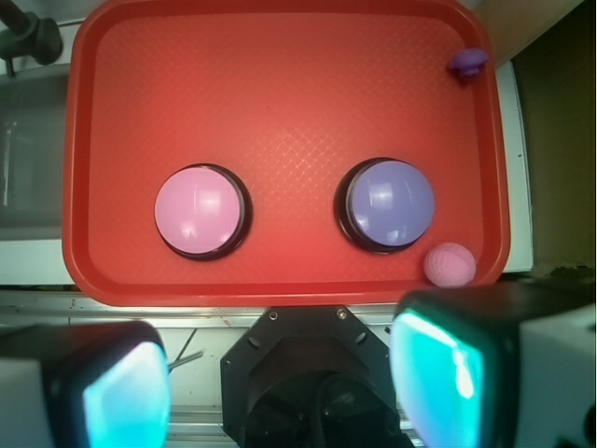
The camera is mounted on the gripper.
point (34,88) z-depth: 30.2 cm
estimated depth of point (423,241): 28.9 cm
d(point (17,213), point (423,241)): 40.7 cm
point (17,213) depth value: 29.5 cm
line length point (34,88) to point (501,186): 48.4 cm
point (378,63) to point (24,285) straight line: 41.8 cm
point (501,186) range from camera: 27.6 cm
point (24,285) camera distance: 29.2 cm
